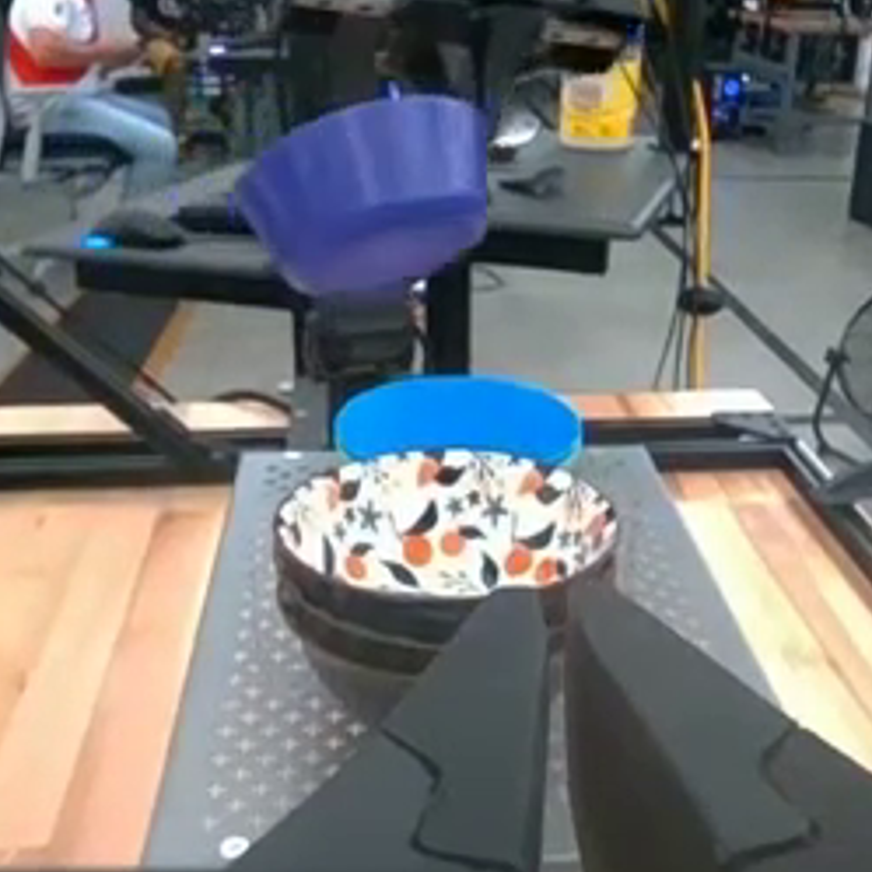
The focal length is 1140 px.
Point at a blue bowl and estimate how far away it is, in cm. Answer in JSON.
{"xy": [362, 201], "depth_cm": 48.1}
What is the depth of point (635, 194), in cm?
132.7
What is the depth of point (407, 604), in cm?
34.9
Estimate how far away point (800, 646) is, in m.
0.741
